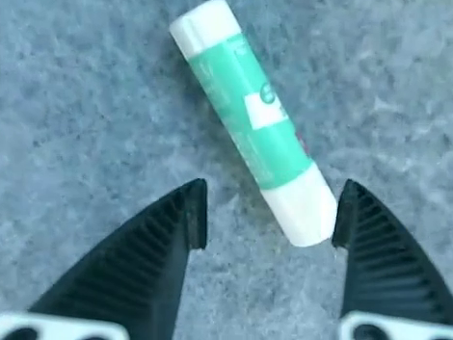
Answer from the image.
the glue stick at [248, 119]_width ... 1.8 cm.
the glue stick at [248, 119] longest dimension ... 7.7 cm.
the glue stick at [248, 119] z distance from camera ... 12.4 cm.
